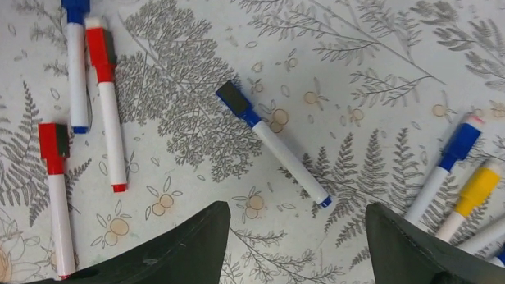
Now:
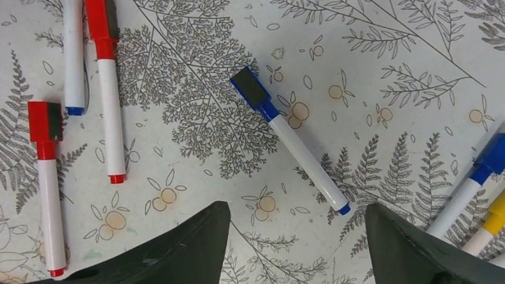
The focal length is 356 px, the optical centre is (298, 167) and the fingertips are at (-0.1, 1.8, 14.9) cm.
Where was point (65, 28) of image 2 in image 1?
[70, 58]
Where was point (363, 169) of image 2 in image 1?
[341, 165]
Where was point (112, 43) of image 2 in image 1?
[111, 68]
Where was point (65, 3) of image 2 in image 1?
[68, 37]
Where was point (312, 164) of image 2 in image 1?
[294, 164]
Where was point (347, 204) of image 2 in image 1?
[328, 198]
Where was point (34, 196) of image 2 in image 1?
[45, 209]
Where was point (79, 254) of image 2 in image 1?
[87, 260]
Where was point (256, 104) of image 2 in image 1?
[240, 113]
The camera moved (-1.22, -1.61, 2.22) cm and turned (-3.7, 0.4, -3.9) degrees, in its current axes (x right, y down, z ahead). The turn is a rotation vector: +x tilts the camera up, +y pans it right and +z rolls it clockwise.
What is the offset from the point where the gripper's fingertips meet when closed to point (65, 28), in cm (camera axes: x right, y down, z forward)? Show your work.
Same point in image 1: (70, 58)
Lens distortion: small
With the camera's turn undone = (70, 58) rotated by (3.7, -0.4, 3.9) degrees = (70, 16)
Parallax in y = 16 − 28 = -12 px
Pixels from centre = 16 − 167 = -151 px
Depth = (focal length × move down − pixels from centre × move ahead) / parallax = (356 × (-1.61) − (-151) × 2.22) / (-12) = (-573.16 − (-335.22)) / (-12) = -237.94 / (-12) = 19.8 cm
Right of the camera ≈ -13.1 cm
Down from the camera ≈ -7.8 cm
Offset = (right, down, depth) − fingertips = (-13.1, -7.8, 19.8) − (-0.1, 1.8, 14.9) = (-13.0, -9.6, 4.9) cm
Is that point where the fingertips would close? no
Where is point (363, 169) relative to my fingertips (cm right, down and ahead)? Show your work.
Same point in image 1: (341, 165)
Lens distortion: small
With the camera's turn undone = (341, 165) rotated by (3.7, -0.4, 3.9) degrees = (339, 145)
Parallax in x = 339 − 363 = -24 px
Pixels from centre = 339 − 298 = 41 px
Depth = (focal length × move right − pixels from centre × move ahead) / parallax = (356 × (-1.22) − 41 × 2.22) / (-24) = (-434.32 − 91.02) / (-24) = -525.34 / (-24) = 21.9 cm
Right of the camera = (x − centre x) × depth / focal length = (363 − 298) × 21.9 / 356 = 4.0 cm
Down from the camera = (y − centre y) × depth / focal length = (169 − 167) × 21.9 / 356 = 0.1 cm
Offset = (right, down, depth) − fingertips = (4.0, 0.1, 21.9) − (-0.1, 1.8, 14.9) = (4.1, -1.7, 7.0) cm
Is that point where the fingertips would close? no
